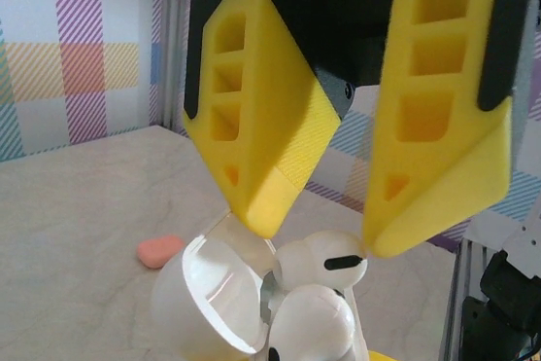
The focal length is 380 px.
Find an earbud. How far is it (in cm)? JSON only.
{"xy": [328, 258], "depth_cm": 8.3}
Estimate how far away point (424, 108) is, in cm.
7.7
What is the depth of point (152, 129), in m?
0.844
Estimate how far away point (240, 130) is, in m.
0.096
